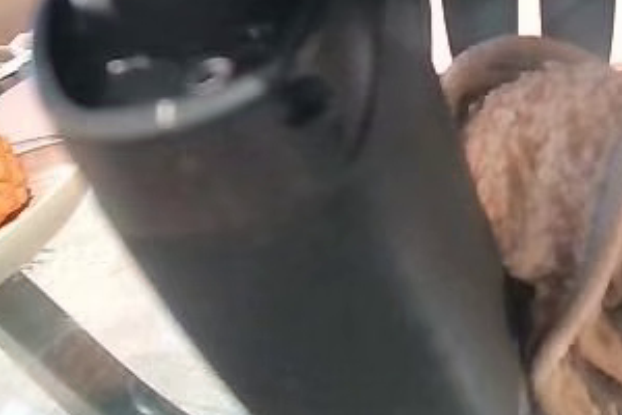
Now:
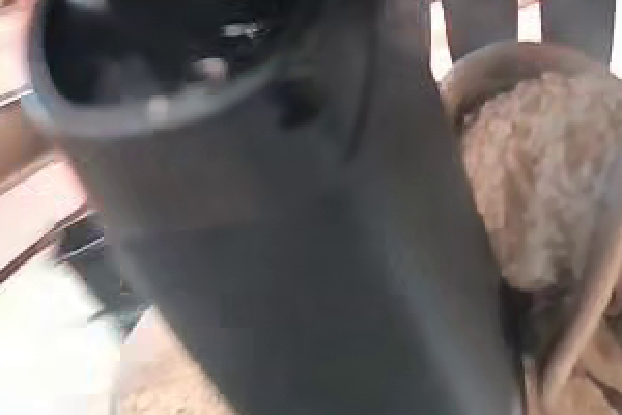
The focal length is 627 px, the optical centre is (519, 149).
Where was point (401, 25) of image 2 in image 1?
on the gripper
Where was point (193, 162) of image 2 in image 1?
on the gripper
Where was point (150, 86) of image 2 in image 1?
on the gripper
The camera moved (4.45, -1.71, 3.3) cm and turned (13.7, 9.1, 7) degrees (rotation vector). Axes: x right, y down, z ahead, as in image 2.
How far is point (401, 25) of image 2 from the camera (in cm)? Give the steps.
Same point in image 1: it moves with the camera, so can't triangulate
Depth ≈ 6.7 cm
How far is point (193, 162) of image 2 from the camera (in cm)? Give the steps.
Same point in image 1: it moves with the camera, so can't triangulate
Depth ≈ 5.9 cm
